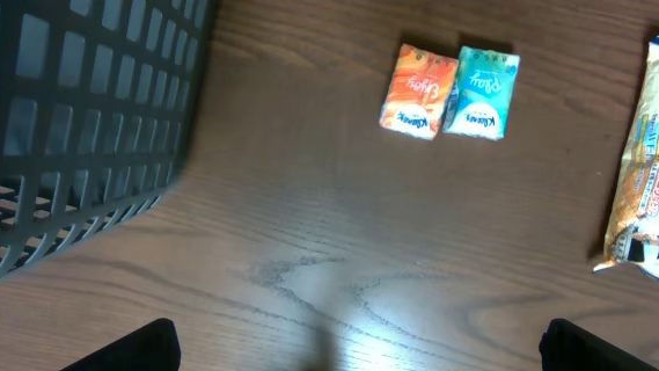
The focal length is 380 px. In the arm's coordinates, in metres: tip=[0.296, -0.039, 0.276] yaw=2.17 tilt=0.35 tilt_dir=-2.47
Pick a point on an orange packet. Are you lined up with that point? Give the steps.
Orange packet: at (424, 75)
Going straight down, the gripper lands at: (363, 212)
Gap right in the image: about 0.052 m
Gap up in the image: about 0.126 m
Image right, in the arm's axes = (cos(yaw), sin(yaw)) = (cos(2.17), sin(2.17)) = (-0.564, 0.826)
Image up, in the arm's axes = (-sin(yaw), cos(yaw)) = (-0.826, -0.564)
Move = gap right * image right + gap up * image up = 0.052 * (-0.564, 0.826) + 0.126 * (-0.826, -0.564) = (-0.133, -0.028) m
Goal = tip + move = (0.296, -0.039) + (-0.133, -0.028) = (0.163, -0.067) m
Length of the move = sqrt((-0.133)^2 + (-0.028)^2) = 0.136 m
Lined up (within 0.02 m)? 0.136 >= 0.02, so no
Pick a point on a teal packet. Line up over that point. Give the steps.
Teal packet: at (481, 96)
Going straight down, the gripper lands at: (363, 212)
Gap right in the image: about 0.101 m
Gap up in the image: about 0.108 m
Image right, in the arm's axes = (cos(yaw), sin(yaw)) = (cos(2.17), sin(2.17)) = (-0.564, 0.826)
Image up, in the arm's axes = (-sin(yaw), cos(yaw)) = (-0.826, -0.564)
Move = gap right * image right + gap up * image up = 0.101 * (-0.564, 0.826) + 0.108 * (-0.826, -0.564) = (-0.146, 0.023) m
Goal = tip + move = (0.296, -0.039) + (-0.146, 0.023) = (0.150, -0.016) m
Length of the move = sqrt((-0.146)^2 + 0.023^2) = 0.148 m
Lined up already (within 0.02 m)? 0.148 >= 0.02, so no
